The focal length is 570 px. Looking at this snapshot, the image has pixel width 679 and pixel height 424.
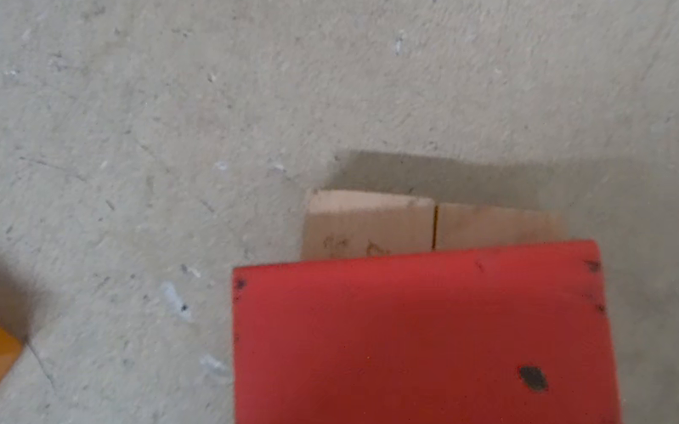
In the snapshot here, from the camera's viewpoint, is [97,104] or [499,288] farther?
[97,104]

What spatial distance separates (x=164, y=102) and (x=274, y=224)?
35 mm

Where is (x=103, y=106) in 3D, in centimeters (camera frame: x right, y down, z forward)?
(-5.0, -2.2, 13.1)

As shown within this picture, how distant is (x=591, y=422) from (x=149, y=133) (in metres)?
0.101

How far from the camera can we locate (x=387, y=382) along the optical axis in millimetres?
90

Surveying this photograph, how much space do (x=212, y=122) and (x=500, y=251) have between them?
6.9cm

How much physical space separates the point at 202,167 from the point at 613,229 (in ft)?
0.291

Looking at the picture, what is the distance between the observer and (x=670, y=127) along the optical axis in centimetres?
11.8

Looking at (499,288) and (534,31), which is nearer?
(499,288)

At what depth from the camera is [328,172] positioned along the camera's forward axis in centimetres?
12.5

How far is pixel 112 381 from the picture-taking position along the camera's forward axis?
0.126m

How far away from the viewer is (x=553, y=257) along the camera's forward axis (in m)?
0.089

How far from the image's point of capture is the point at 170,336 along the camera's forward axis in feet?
0.410

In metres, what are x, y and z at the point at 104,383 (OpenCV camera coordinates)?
(-0.046, 0.032, 0.126)

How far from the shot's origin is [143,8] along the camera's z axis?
0.132 meters

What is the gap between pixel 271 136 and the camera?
4.98 inches

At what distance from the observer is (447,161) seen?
122 mm

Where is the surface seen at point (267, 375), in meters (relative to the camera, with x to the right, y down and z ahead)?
(-0.010, 0.023, 0.092)

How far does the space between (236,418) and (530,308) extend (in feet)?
0.156

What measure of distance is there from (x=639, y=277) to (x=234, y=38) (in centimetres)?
10.0
